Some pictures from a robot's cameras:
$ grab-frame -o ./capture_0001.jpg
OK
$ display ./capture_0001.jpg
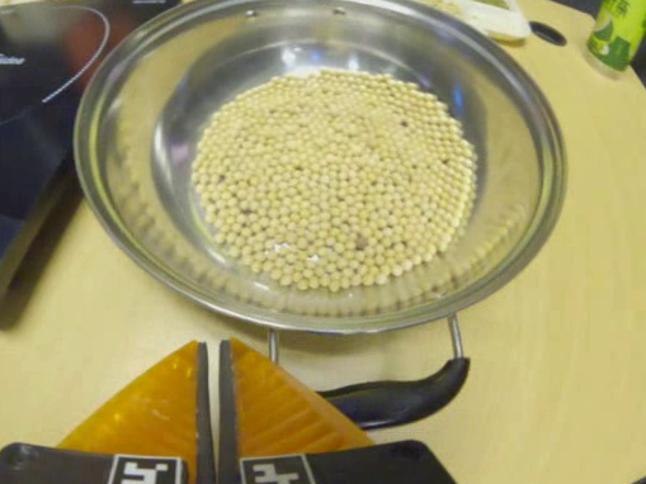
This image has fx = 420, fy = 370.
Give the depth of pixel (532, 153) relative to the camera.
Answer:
0.229 metres
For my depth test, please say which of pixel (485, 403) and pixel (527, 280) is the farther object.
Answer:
Pixel (527, 280)
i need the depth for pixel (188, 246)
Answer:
0.208 metres
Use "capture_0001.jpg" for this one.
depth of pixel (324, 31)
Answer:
0.285 metres
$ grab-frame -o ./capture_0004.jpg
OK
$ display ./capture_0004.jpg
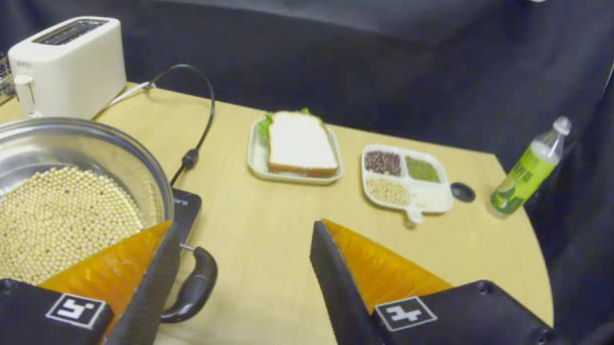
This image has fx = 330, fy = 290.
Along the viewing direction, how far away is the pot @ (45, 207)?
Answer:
0.233 metres
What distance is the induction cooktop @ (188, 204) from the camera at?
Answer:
0.349 metres
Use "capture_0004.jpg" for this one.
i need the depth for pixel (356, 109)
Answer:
0.734 metres
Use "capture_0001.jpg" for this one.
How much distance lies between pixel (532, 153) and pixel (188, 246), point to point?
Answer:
0.215 metres
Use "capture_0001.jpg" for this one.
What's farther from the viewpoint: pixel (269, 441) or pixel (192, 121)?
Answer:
Pixel (192, 121)
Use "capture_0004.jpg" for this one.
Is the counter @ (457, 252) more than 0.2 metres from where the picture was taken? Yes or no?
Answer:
Yes
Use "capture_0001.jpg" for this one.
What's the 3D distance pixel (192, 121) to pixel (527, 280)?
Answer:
0.257 metres
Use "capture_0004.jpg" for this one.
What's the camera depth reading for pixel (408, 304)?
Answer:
0.085 metres
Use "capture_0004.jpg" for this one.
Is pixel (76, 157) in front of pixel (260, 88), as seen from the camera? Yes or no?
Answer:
Yes
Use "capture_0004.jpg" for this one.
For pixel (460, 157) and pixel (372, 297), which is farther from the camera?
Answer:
Pixel (460, 157)
